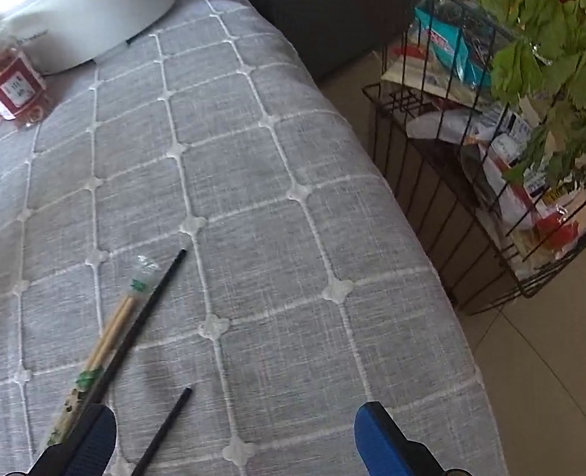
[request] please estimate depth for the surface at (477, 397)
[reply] 166mm
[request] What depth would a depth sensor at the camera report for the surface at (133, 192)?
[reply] 244mm
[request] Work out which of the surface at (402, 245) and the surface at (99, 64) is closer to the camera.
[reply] the surface at (402, 245)
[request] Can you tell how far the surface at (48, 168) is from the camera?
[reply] 267mm
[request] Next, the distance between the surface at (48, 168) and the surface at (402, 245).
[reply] 297mm
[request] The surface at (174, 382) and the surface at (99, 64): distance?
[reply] 355mm
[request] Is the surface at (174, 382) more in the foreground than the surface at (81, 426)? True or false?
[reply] false
